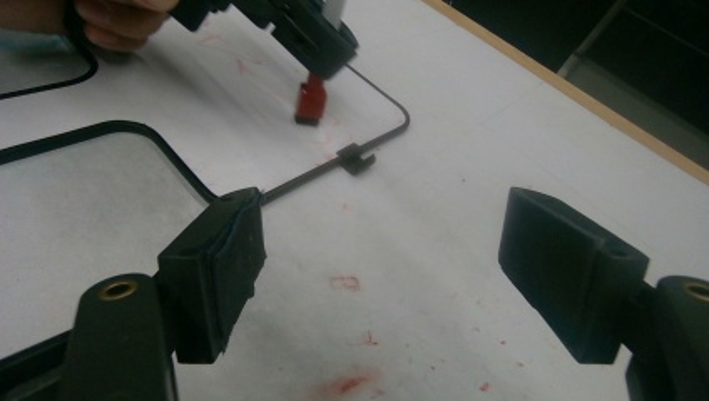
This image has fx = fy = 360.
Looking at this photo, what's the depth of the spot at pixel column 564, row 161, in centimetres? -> 30.6 centimetres
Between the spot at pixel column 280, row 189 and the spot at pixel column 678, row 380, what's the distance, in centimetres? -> 17.1 centimetres
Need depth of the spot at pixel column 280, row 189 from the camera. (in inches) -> 7.8 inches
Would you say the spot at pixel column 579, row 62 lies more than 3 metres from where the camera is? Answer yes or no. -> no
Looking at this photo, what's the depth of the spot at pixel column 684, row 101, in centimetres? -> 133.7 centimetres
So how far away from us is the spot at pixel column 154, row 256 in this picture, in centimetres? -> 15.5 centimetres
